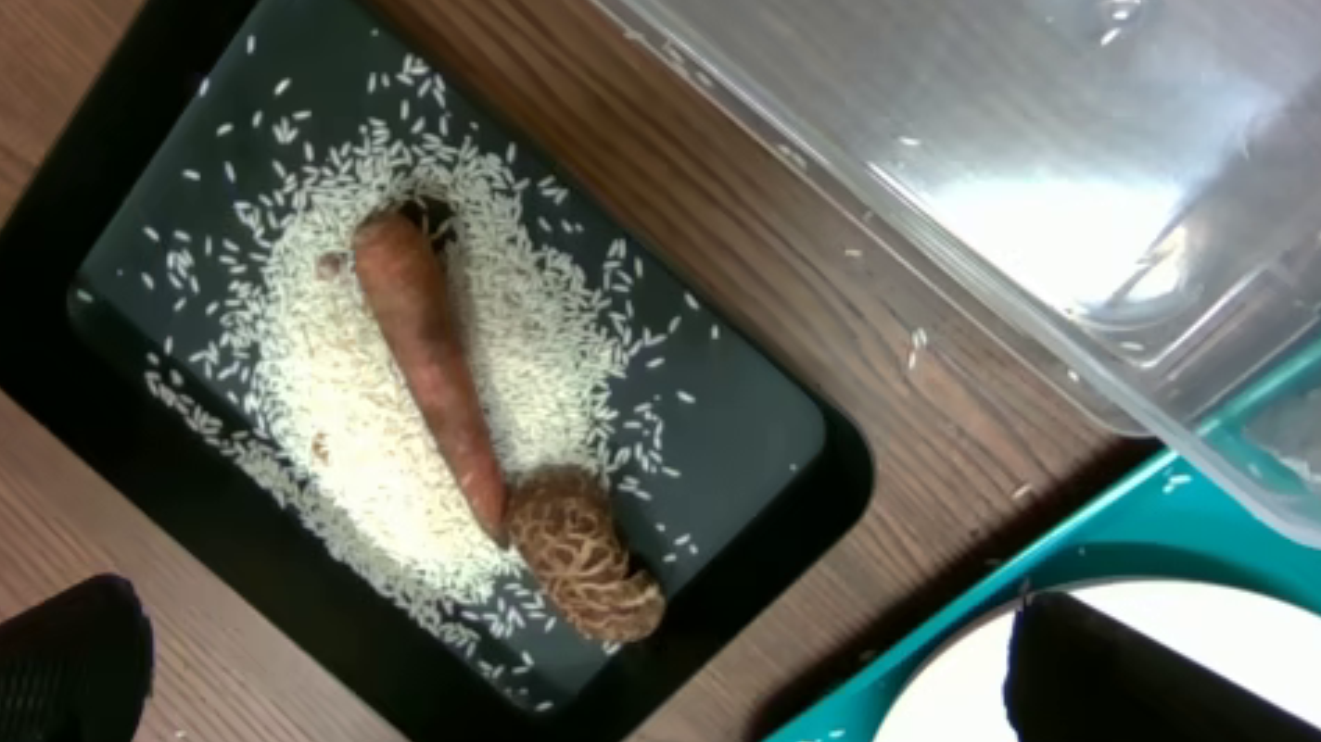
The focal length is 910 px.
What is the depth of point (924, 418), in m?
0.305
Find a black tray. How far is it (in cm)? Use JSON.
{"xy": [68, 323], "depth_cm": 34.6}
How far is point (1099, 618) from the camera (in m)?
0.084
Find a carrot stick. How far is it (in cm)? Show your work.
Location: (396, 259)
Edge pixels: (377, 219), (505, 539)
Span in pixels = sqrt((505 - 377)**2 + (539 - 219)**2) = 345 px
Actual span ~ 12.1 cm
Distance = focal length * actual span / span in pixels = 910 * 12.1 / 345 = 31.9 cm
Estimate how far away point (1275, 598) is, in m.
0.295
